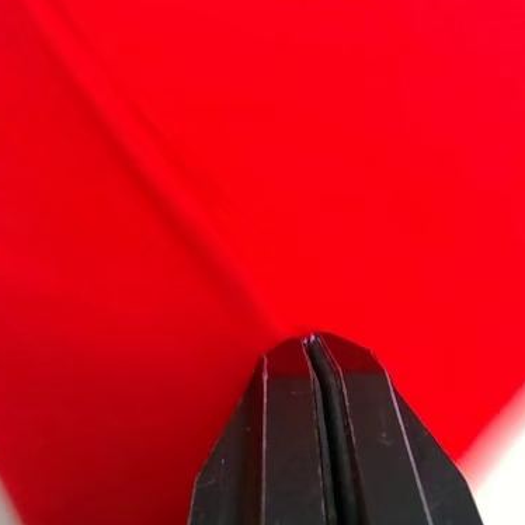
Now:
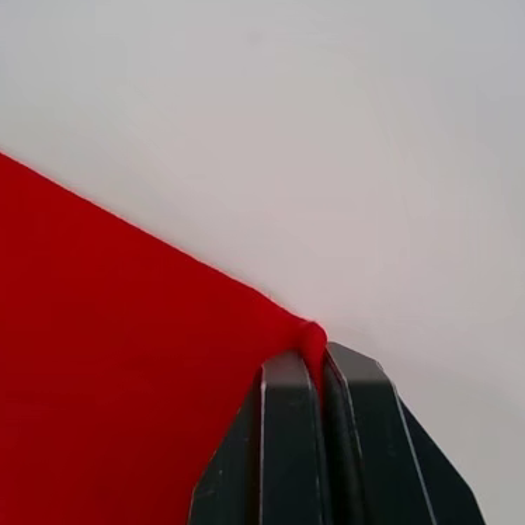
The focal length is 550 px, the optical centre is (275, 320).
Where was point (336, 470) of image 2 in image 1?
on the gripper
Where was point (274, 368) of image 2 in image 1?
on the gripper
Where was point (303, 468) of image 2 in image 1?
on the gripper
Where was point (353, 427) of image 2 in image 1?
on the gripper
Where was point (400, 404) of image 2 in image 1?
on the gripper
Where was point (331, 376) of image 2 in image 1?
on the gripper
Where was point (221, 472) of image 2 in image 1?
on the gripper
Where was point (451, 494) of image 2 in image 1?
on the gripper
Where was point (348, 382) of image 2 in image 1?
on the gripper
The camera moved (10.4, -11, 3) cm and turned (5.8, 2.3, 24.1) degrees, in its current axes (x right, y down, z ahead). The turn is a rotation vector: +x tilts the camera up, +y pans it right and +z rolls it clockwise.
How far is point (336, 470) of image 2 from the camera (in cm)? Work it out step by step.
Same point in image 1: it moves with the camera, so can't triangulate
Depth by eye ≈ 6.8 cm
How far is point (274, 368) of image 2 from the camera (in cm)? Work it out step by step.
Same point in image 1: it moves with the camera, so can't triangulate
Depth by eye ≈ 8.0 cm
